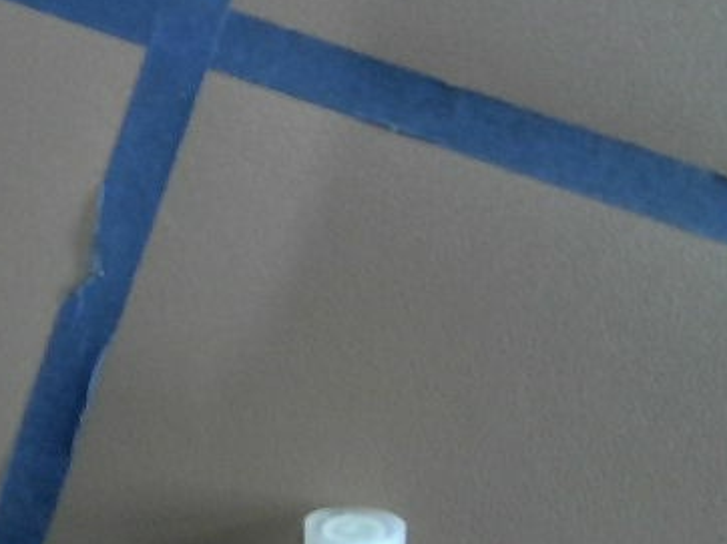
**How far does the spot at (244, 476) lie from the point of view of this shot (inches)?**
6 in, roughly.

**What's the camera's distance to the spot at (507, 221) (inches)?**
That's 6 in.

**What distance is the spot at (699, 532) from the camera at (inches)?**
The camera is 6 in from the spot at (699, 532).

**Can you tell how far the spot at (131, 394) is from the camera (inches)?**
I'd estimate 6 in.

